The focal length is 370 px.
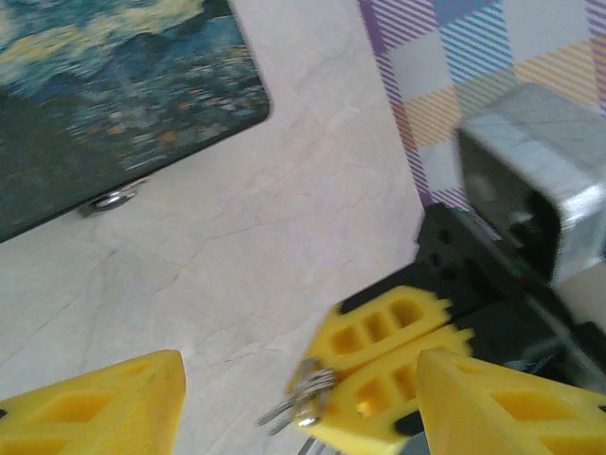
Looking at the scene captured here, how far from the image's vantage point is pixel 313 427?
12.5cm

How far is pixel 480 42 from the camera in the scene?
1.797 ft

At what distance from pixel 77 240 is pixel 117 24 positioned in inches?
5.61

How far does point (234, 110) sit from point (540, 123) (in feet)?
0.666

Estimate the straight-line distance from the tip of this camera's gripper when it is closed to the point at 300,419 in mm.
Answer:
41

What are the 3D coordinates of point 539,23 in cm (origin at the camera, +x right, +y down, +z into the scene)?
(32.8, -27.9, 49.9)

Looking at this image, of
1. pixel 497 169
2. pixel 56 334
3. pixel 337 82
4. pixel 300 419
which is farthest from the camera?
pixel 337 82

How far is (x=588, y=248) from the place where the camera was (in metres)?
0.090

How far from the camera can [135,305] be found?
28.1 cm

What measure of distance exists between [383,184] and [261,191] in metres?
0.245

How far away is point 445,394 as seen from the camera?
0.076 meters

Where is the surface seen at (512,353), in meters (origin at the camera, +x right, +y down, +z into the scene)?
(0.066, 0.038, 0.113)

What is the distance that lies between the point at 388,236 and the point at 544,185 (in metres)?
0.482

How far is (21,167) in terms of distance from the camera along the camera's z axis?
0.165m

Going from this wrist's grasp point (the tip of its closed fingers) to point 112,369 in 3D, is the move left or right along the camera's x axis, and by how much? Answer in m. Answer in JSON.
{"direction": "left", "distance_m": 0.040}

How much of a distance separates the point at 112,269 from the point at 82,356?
0.062m

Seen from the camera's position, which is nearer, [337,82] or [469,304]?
[469,304]

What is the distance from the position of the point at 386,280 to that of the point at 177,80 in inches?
6.88

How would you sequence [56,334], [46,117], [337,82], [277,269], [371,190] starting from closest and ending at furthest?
[46,117] → [56,334] → [277,269] → [337,82] → [371,190]

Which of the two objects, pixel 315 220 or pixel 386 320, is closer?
pixel 386 320

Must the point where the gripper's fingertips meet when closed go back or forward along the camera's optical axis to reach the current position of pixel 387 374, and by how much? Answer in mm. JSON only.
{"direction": "forward", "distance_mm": 29}

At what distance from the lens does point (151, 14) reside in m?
0.215

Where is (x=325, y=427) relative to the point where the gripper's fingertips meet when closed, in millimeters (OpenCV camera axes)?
(8, 30, 28)

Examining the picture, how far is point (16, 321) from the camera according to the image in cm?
22.8

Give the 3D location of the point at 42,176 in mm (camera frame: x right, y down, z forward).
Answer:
(-118, -24, 170)

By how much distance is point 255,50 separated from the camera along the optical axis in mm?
390

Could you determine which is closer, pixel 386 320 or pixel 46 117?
pixel 386 320
